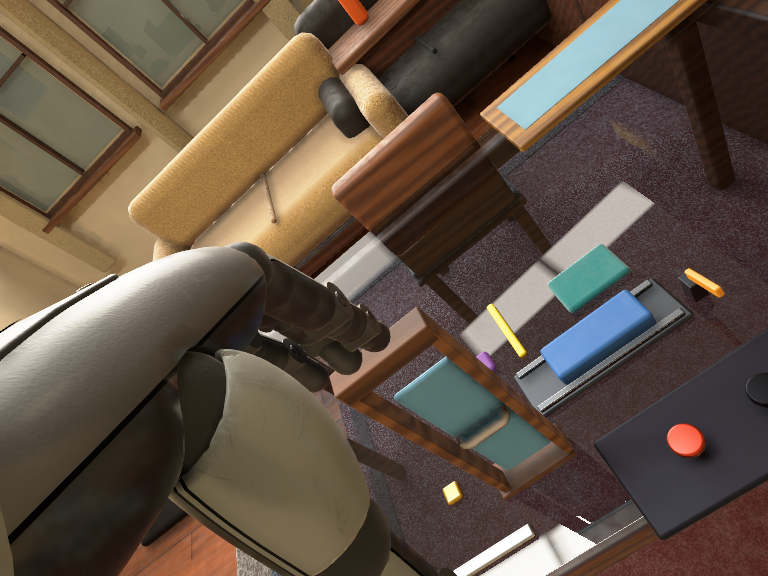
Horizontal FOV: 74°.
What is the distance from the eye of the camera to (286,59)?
2571 mm

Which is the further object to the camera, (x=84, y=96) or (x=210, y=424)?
(x=84, y=96)

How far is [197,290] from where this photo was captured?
8.7 centimetres

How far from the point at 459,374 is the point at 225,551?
6.771 feet

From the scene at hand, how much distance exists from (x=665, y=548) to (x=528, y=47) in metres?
2.486

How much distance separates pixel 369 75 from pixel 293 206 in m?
0.733

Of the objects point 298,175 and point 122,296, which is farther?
point 298,175

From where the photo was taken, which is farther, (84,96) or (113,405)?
(84,96)

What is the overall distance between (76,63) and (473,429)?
143.47 inches

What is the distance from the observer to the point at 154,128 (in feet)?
11.808

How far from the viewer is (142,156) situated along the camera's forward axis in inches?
151.44

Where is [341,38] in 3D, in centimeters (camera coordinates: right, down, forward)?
(-22.8, -134.1, 273.8)

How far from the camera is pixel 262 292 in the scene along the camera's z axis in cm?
10.5

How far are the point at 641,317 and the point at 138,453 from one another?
87.2 centimetres

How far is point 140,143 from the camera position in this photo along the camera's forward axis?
3.786 m

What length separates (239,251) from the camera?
0.111 m

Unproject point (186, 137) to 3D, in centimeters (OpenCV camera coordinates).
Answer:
(-143.3, -109.2, 369.8)

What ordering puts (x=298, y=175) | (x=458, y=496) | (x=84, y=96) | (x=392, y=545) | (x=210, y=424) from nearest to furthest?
1. (x=210, y=424)
2. (x=392, y=545)
3. (x=458, y=496)
4. (x=298, y=175)
5. (x=84, y=96)

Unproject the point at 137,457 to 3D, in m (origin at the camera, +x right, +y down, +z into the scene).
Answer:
(-0.029, 0.020, 0.060)

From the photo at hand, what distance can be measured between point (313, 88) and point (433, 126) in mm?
1544

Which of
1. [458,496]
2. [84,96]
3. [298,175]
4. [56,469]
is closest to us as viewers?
[56,469]

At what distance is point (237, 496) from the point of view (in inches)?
2.87

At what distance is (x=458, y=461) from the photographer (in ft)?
2.390
